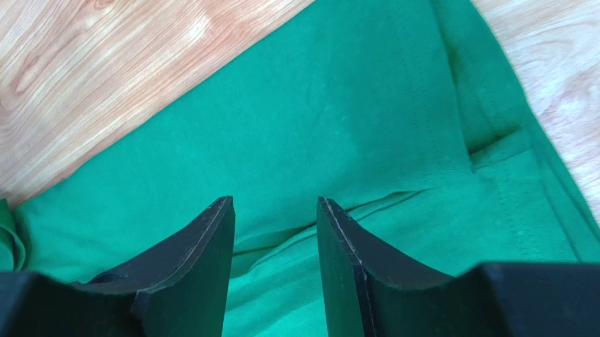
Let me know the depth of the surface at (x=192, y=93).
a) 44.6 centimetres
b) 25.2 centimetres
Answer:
b
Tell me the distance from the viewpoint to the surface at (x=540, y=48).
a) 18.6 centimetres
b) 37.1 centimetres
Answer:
a
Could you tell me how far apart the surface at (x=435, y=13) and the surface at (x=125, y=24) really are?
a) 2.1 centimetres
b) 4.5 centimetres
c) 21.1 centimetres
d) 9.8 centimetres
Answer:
c
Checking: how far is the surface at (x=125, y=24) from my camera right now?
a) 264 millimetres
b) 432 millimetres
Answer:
a
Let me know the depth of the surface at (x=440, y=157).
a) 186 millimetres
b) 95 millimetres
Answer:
a
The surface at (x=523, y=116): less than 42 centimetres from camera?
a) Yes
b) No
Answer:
a
